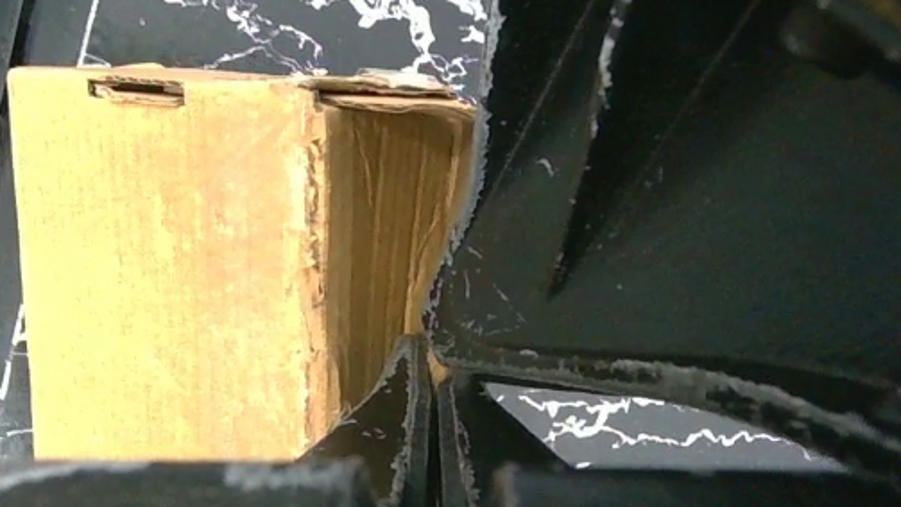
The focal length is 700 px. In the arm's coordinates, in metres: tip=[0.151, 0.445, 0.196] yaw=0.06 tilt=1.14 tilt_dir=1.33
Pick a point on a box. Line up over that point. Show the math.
Box: at (233, 233)
Going straight down, the gripper lands at: (201, 366)
Error right in the picture ~ -0.046 m, after correcting for the viewing angle (in raw pixels, the point is right of the landing spot)
Error up in the picture ~ 0.016 m
Picture right, in the arm's axes = (cos(yaw), sin(yaw)) = (cos(0.06), sin(0.06)) = (0.998, 0.060)
Picture up, in the arm's axes = (-sin(yaw), cos(yaw)) = (-0.060, 0.998)
Move = error right * picture right + error up * picture up = -0.046 * (0.998, 0.060) + 0.016 * (-0.060, 0.998) = (-0.047, 0.013) m
Goal = tip + move = (0.151, 0.445) + (-0.047, 0.013) = (0.104, 0.458) m
Length of the move = sqrt((-0.047)**2 + 0.013**2) = 0.049 m
Lined up to begin with (within 0.02 m)? 0.049 >= 0.02, so no
